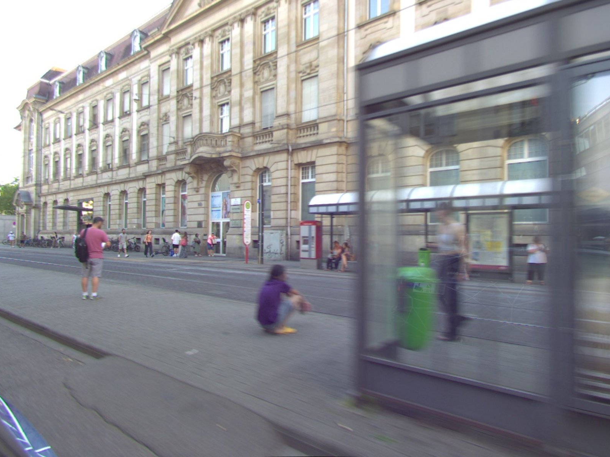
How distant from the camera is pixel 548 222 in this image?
2.11 metres

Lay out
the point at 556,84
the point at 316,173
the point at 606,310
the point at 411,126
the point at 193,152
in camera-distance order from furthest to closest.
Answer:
1. the point at 193,152
2. the point at 316,173
3. the point at 606,310
4. the point at 411,126
5. the point at 556,84

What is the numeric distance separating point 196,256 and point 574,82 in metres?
26.0

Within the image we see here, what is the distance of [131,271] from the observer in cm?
1581

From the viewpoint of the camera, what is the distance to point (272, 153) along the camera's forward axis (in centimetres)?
2231

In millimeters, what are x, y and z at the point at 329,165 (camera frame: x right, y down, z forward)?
(1310, -3283, 20227)

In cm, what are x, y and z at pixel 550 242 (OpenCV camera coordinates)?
(138, 7, 212)

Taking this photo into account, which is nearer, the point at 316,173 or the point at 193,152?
the point at 316,173

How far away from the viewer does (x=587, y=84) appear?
6.59 feet

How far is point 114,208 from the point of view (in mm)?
36893

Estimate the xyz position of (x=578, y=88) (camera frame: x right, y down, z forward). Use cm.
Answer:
(151, -75, 206)

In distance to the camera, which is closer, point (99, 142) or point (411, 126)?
point (411, 126)

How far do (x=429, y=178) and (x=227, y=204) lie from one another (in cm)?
1362

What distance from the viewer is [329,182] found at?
20.2m

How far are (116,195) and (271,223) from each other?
21513mm

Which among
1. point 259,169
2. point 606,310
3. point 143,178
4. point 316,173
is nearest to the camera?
point 606,310

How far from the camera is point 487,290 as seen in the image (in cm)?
993

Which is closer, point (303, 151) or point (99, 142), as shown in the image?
point (303, 151)

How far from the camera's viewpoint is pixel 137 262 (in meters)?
21.2

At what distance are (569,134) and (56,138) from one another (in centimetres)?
5595

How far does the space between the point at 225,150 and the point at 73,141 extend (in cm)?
2925

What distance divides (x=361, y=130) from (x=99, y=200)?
1644 inches

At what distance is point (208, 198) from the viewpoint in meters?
26.8
